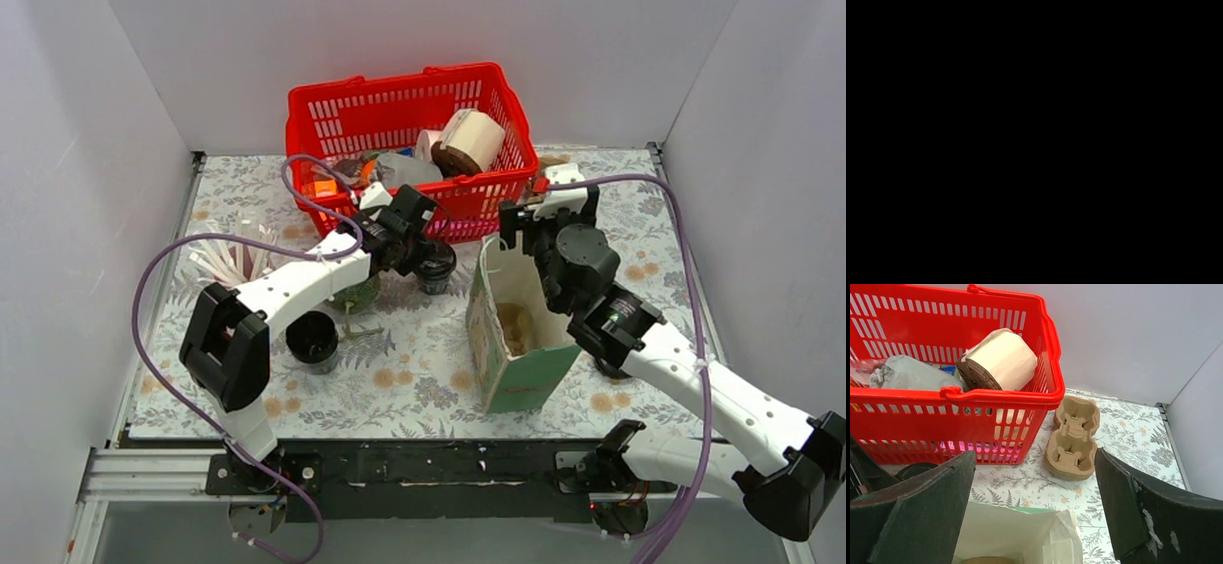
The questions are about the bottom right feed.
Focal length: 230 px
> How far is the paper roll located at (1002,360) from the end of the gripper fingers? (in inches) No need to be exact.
About 11 in
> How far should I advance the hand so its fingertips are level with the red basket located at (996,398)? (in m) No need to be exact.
About 0.13 m
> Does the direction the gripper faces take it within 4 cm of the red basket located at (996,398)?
No
